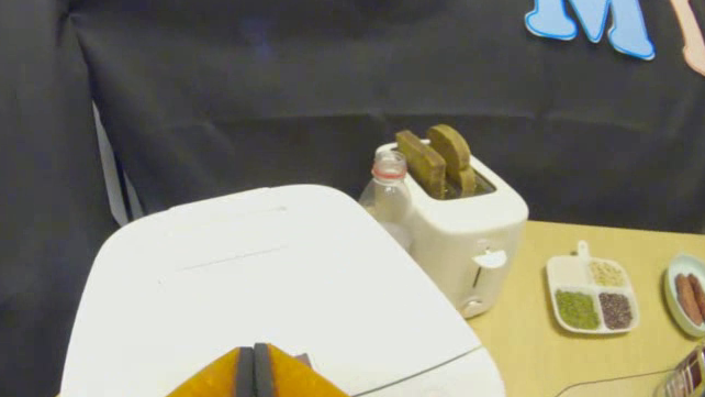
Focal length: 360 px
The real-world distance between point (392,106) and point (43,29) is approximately 760 mm.
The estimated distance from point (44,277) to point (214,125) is 545 mm.
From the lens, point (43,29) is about 446 mm away.
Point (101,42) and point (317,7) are 494 mm apart.
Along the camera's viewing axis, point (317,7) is 533 mm out.
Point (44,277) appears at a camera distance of 520 mm.
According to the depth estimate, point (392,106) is 616 mm from the camera.
